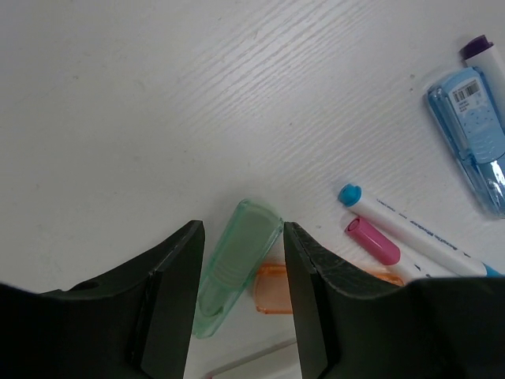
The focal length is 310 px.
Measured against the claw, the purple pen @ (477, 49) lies right.
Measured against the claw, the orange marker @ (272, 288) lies right.
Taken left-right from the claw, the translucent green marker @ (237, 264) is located 0.3 cm left.
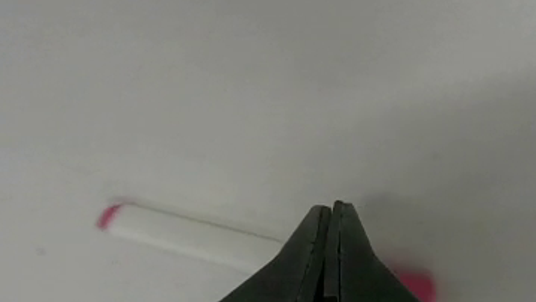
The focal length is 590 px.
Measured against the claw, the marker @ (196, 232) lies left.
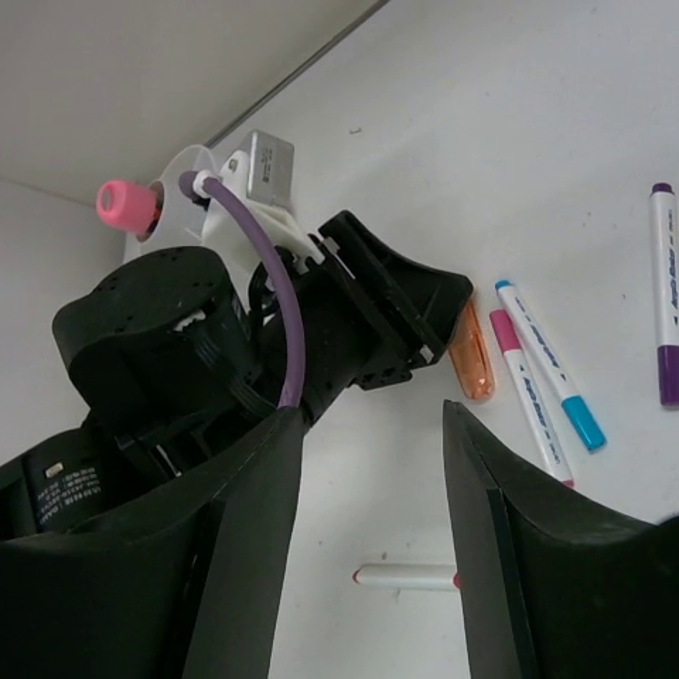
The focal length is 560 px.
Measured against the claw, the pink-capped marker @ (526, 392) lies right.
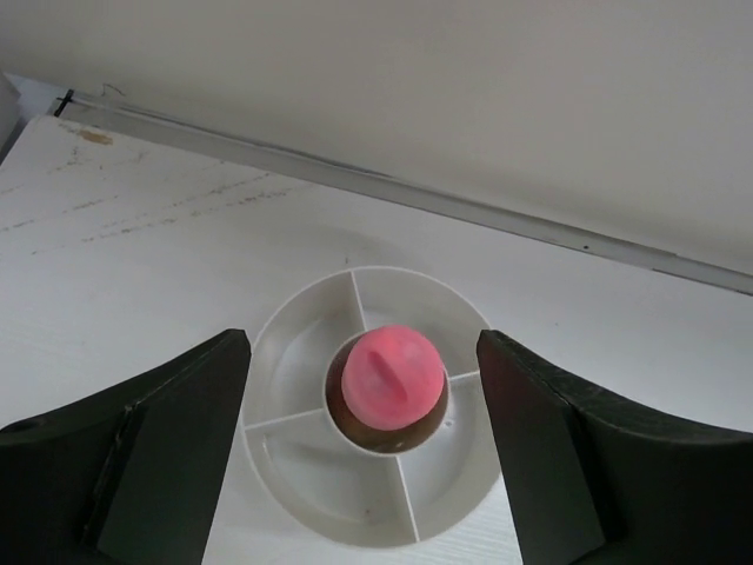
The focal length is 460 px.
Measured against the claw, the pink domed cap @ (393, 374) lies right.
